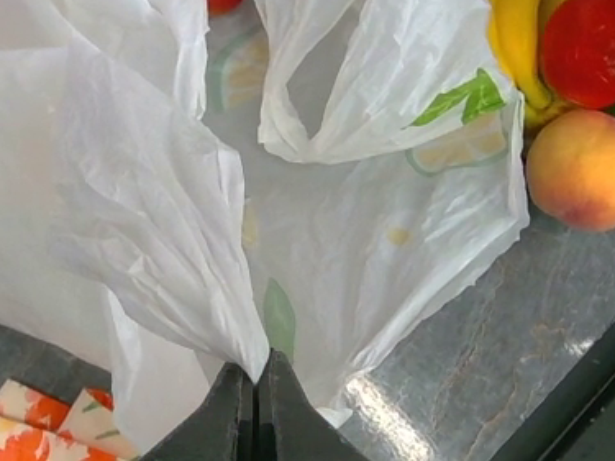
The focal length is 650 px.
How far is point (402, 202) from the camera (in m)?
0.34
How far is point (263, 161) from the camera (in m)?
0.41
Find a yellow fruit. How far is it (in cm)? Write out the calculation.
Position in the image: (592, 164)
Edge pixels: (572, 226), (609, 115)
Size in the image = √((609 − 572)² + (226 − 115)²) = 117 px
Physical size ≈ 7.3 cm
Depth = focal length × physical size / size in the image = 650 × 7.3 / 117 = 40.6 cm
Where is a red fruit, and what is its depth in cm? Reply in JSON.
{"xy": [610, 30], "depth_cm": 37.8}
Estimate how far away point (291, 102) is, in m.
0.36
